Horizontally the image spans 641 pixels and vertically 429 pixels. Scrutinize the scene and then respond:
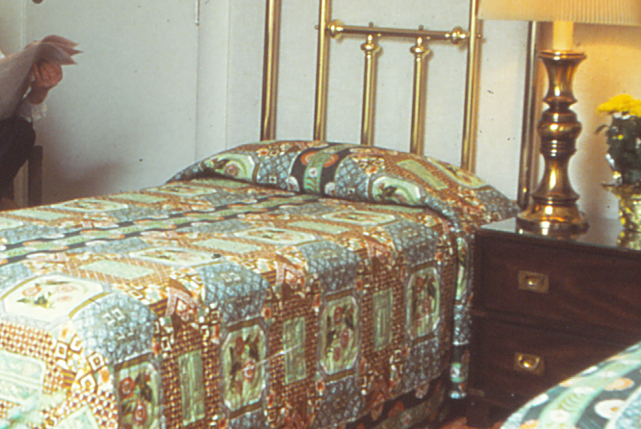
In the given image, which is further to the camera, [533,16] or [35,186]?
[35,186]

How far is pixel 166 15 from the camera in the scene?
13.0ft

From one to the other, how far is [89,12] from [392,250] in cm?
168

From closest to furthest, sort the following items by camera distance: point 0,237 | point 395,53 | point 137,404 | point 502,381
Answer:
point 137,404 → point 0,237 → point 502,381 → point 395,53

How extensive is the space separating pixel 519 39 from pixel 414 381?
3.19 feet

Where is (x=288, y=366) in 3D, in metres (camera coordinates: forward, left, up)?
(2.52, 0.06, -0.29)

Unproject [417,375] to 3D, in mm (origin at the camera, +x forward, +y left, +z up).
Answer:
(2952, -211, -355)

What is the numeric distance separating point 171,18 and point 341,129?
655mm

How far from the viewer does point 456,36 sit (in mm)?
3452

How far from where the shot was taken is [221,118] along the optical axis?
3868 millimetres

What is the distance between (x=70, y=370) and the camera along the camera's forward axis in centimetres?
207

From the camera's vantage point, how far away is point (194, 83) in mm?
3935

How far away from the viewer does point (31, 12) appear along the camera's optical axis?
4.21 metres

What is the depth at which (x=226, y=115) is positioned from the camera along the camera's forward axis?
3.87m

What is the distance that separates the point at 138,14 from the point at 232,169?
0.83 meters

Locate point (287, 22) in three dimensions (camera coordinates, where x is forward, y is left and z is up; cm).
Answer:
(373, 9, 54)

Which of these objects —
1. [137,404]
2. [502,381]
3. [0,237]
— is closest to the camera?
[137,404]

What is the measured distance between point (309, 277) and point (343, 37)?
1.24 metres

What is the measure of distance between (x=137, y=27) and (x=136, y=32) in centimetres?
2

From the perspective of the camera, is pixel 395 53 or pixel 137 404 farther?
pixel 395 53

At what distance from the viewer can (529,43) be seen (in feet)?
11.0

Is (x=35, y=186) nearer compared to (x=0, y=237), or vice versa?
(x=0, y=237)

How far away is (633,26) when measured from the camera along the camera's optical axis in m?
3.18
